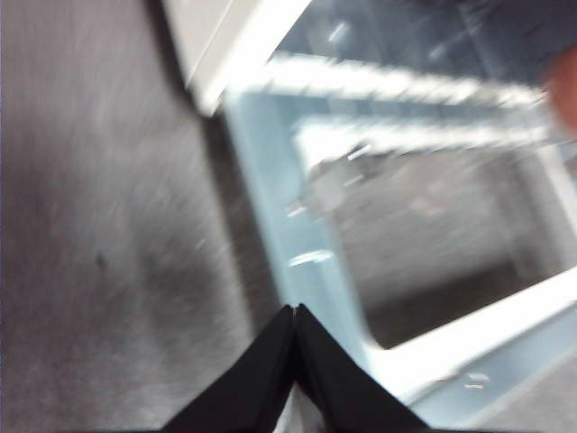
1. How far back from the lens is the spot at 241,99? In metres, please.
Around 0.176 m
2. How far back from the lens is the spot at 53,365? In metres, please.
Around 0.144 m
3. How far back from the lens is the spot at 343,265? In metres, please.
Around 0.225 m
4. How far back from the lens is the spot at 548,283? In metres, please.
Around 0.252 m
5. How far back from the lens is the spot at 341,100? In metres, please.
Around 0.214 m
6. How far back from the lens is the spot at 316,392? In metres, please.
Around 0.077 m
